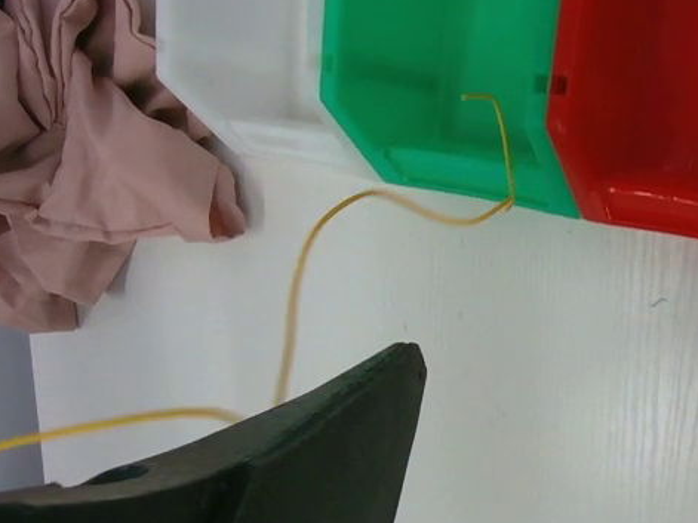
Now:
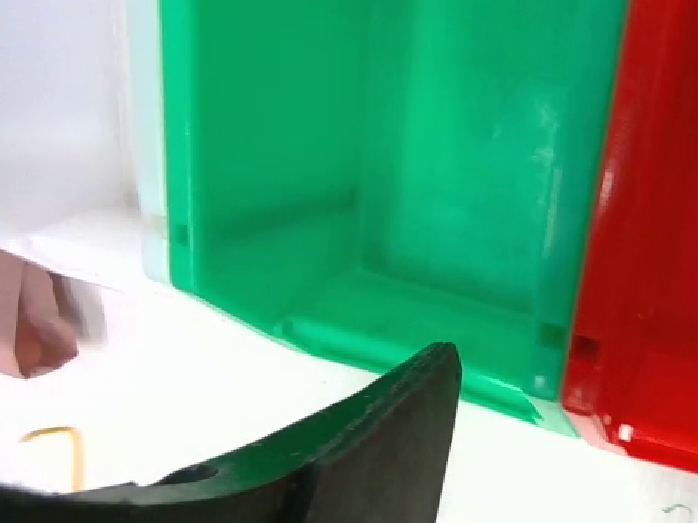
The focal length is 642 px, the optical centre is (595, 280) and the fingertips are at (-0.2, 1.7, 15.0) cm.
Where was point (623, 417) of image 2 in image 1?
[607, 174]
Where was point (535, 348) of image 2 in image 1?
[531, 96]
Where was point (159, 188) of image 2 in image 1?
[318, 35]
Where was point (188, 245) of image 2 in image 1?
[332, 71]
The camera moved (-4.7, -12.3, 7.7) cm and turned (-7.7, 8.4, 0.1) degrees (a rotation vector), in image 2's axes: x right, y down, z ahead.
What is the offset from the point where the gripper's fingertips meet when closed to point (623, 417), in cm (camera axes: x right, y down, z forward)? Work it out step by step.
Match in image 1: (607, 174)
Lens distortion: small
With the camera's turn undone = (607, 174) rotated by (7.7, -8.4, -0.1) degrees = (511, 81)
Disparity in y = 81 - 417 = -336 px
Pixels from centre = 81 - 280 = -199 px
Depth = (focal length * move down - pixels from centre * move ahead) / disparity = (642 * (-12.3) - (-199) * 7.7) / (-336) = (-7896.6 - (-1532.3)) / (-336) = -6364.3 / (-336) = 18.9 cm
Right of the camera = (x - centre x) * depth / focal length = (623 - 595) * 18.9 / 642 = 0.8 cm
Down from the camera = (y - centre y) * depth / focal length = (417 - 280) * 18.9 / 642 = 4.0 cm
Offset = (right, down, depth) - fingertips = (0.8, 4.0, 18.9) - (-0.2, 1.7, 15.0) = (1.0, 2.3, 3.9) cm
Between the fingers? no
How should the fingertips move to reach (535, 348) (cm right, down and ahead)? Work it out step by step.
Match in image 1: (531, 96)
Lens distortion: small
With the camera's turn undone = (531, 96) rotated by (7.7, -8.4, -0.1) degrees = (427, -8)
Disparity in y = -8 - 348 = -356 px
Pixels from centre = -8 - 280 = -288 px
Depth = (focal length * move down - pixels from centre * move ahead) / disparity = (642 * (-12.3) - (-288) * 7.7) / (-356) = (-7896.6 - (-2217.6)) / (-356) = -5679 / (-356) = 16.0 cm
Right of the camera = (x - centre x) * depth / focal length = (535 - 595) * 16.0 / 642 = -1.5 cm
Down from the camera = (y - centre y) * depth / focal length = (348 - 280) * 16.0 / 642 = 1.7 cm
Offset = (right, down, depth) - fingertips = (-1.5, 1.7, 16.0) - (-0.2, 1.7, 15.0) = (-1.3, 0.0, 1.0) cm
Between the fingers? maybe
